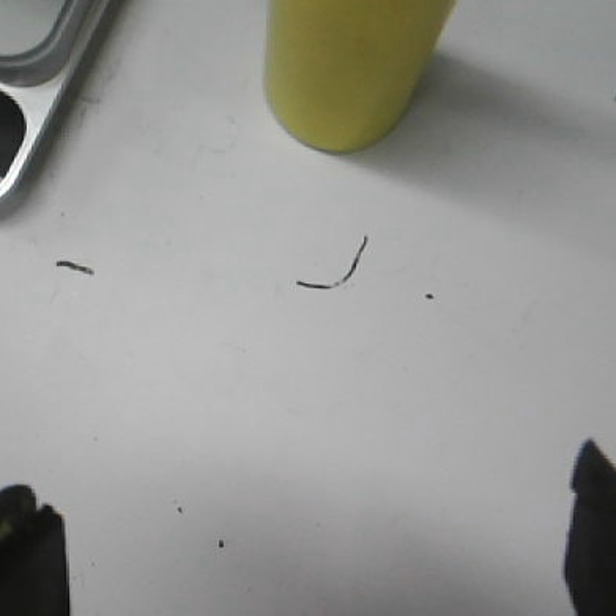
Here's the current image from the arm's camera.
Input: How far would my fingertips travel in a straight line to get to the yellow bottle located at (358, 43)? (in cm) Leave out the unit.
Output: 17.8
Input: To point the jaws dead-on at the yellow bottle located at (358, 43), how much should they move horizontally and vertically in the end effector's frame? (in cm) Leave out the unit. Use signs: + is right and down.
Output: (1.5, -6.7)
